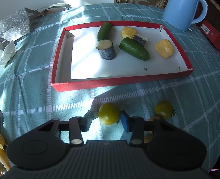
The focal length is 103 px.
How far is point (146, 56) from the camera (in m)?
0.204
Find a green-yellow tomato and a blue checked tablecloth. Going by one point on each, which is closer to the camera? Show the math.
Green-yellow tomato: pixel (109, 113), depth ≈ 14.6 cm
Blue checked tablecloth: pixel (178, 96), depth ≈ 19.0 cm
Compare the depths: 14.6 < 19.0
Closer to the camera: green-yellow tomato
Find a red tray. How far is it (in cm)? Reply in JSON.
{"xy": [121, 82], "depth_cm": 18.1}
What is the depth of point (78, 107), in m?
0.176
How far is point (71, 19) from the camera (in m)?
0.308
